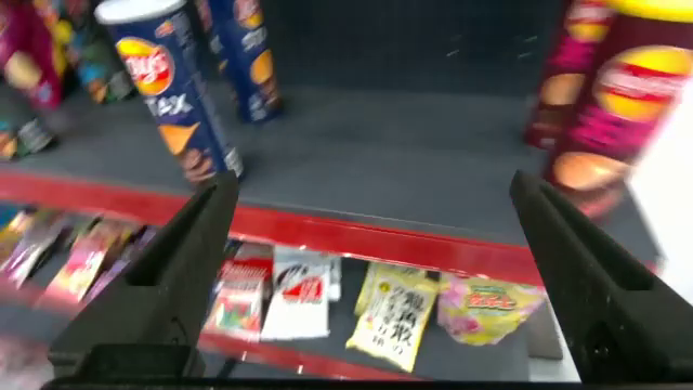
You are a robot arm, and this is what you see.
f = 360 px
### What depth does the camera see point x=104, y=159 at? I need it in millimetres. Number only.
508

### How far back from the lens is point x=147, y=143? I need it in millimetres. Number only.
532

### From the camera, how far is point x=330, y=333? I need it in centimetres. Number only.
72.2

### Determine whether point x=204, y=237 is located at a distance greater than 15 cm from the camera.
no

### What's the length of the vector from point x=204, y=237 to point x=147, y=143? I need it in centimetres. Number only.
51.1

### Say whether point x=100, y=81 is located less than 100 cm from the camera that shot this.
yes

